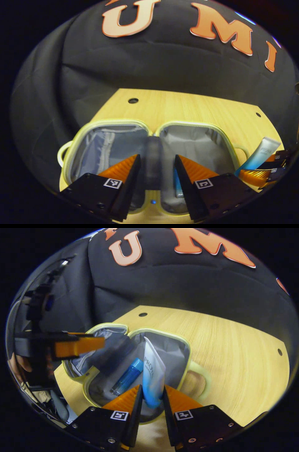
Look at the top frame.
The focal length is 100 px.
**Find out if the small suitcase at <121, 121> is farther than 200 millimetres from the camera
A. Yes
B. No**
A. Yes

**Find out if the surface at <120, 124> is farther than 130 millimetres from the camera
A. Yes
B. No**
A. Yes

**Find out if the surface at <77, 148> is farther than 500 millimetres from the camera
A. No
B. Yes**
A. No

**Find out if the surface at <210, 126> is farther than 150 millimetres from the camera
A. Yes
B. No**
A. Yes

